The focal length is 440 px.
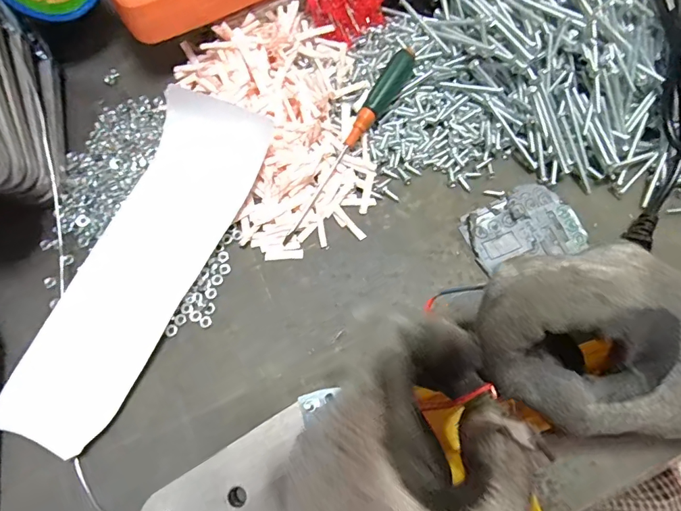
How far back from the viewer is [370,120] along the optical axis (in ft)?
0.928

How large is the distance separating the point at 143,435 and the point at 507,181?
0.275m

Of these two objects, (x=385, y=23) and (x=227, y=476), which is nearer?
(x=227, y=476)

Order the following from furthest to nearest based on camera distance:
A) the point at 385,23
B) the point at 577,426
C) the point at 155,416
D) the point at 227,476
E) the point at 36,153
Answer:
1. the point at 385,23
2. the point at 36,153
3. the point at 155,416
4. the point at 227,476
5. the point at 577,426

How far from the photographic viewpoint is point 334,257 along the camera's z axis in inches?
10.96

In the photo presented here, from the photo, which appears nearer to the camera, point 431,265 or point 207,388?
point 207,388

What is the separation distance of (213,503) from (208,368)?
69 mm

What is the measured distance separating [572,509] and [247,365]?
19.1 cm

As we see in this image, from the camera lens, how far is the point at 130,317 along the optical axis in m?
0.251

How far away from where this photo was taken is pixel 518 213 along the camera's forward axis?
11.35 inches

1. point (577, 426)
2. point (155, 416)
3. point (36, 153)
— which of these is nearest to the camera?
point (577, 426)

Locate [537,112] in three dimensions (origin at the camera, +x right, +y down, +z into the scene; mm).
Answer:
(130, -94, 289)

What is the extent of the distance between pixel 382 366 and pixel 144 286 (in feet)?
0.552

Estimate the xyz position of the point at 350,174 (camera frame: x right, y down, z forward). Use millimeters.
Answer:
(7, -53, 285)

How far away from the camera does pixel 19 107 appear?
0.258 metres

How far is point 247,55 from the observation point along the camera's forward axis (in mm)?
284

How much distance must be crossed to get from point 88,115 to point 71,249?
0.102m

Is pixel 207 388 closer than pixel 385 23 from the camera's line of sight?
Yes

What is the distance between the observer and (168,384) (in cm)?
24.8

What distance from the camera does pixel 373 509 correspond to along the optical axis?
0.421 ft

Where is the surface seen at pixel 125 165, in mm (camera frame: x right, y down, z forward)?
(-136, -57, 278)

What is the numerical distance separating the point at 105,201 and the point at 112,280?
0.054m

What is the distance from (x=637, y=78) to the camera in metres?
0.284
